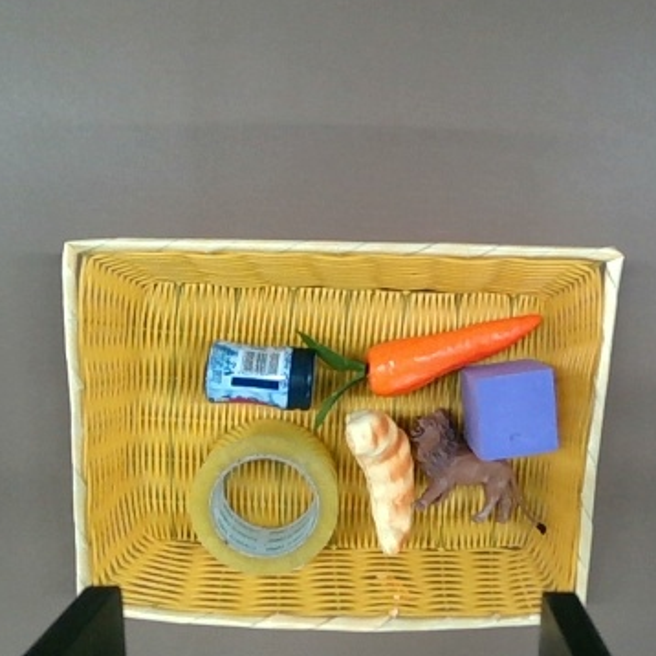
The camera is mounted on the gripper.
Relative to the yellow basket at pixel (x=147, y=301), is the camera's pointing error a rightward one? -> yes
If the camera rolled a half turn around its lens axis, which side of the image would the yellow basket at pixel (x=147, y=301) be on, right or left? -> right
